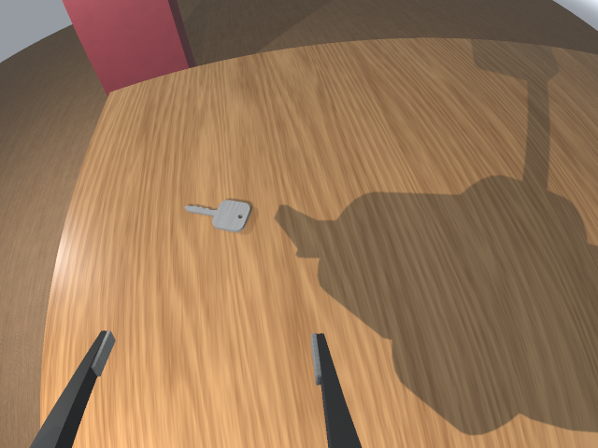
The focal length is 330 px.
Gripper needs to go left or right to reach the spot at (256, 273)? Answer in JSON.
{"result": "right"}
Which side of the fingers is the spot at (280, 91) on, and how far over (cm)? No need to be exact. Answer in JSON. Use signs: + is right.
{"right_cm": 3}
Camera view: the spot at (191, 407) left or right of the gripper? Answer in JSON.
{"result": "left"}
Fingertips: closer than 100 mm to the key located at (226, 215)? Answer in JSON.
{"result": false}
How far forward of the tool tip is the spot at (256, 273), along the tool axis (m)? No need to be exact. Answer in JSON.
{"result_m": 0.11}
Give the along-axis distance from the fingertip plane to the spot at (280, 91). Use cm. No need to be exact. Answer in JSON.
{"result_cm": 31}
